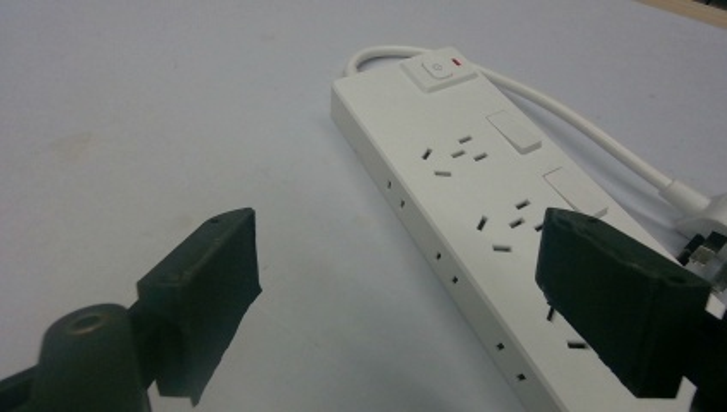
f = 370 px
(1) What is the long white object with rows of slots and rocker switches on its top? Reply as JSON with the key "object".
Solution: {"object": "power strip"}
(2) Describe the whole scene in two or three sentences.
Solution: A white multi-socket power strip rests at an angle on a plain, pale surface, its cord curving around behind it towards a plug on the right. Two dark gripper fingers reach in from the lower left and lower right, and the right one covers part of the strip.
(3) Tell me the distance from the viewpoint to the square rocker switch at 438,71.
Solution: 214 mm
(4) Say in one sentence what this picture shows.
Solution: A white power strip with its cord lies on a pale surface, with two dark gripper fingers in the foreground.
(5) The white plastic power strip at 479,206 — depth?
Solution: 168 mm
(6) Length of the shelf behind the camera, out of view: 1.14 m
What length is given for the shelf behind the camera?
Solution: The shelf behind the camera is given as 1.14 m long.
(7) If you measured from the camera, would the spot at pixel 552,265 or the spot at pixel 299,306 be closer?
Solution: the spot at pixel 552,265
